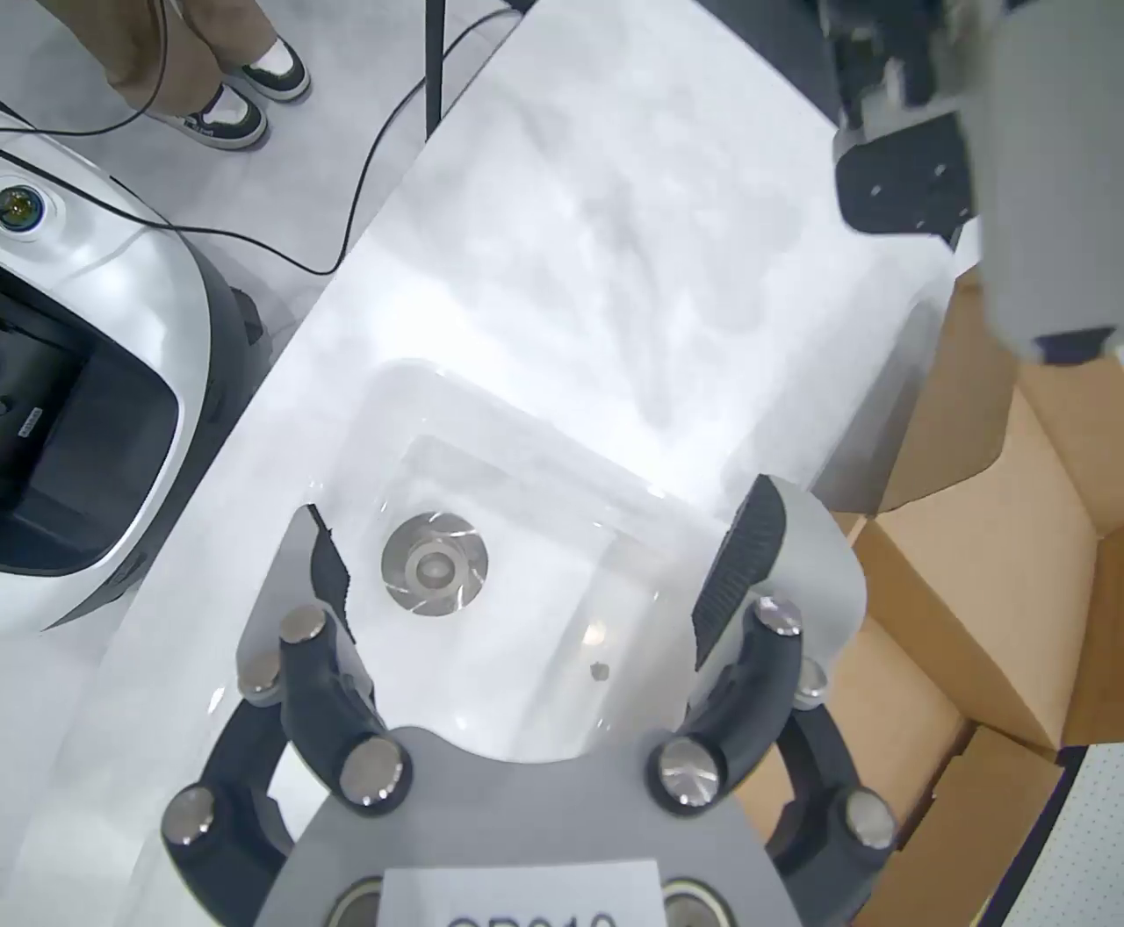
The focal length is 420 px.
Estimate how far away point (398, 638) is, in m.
0.228
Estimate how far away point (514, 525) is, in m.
0.241
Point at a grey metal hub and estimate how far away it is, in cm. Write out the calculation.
Position in the image: (435, 558)
Edges: (386, 588), (482, 540)
Span in the image = sqrt((482 - 386)^2 + (588 - 540)^2) = 107 px
Actual span ≈ 5.3 cm
Depth = focal length * actual span / span in the image = 420 * 5.3 / 107 = 20.8 cm
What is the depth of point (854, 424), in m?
0.298
